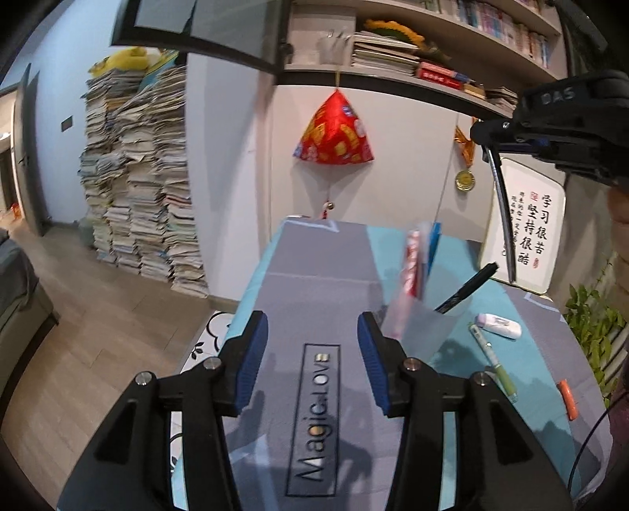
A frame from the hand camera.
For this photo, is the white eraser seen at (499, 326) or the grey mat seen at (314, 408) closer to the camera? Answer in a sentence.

Looking at the white eraser seen at (499, 326) and the grey mat seen at (314, 408), the camera sits closer to the grey mat.

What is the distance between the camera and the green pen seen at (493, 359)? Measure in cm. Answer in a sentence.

The range from the camera to the green pen seen at (493, 359) is 22.0 centimetres.

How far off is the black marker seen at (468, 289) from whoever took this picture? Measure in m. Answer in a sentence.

The camera sees the black marker seen at (468, 289) at a depth of 0.184 metres.

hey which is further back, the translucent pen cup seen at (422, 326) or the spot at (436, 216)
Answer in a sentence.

When the translucent pen cup seen at (422, 326) and the spot at (436, 216) are compared by camera distance, the farther is the spot at (436, 216).

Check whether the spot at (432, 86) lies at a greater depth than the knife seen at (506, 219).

Yes.

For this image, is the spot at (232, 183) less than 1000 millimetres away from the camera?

Yes.

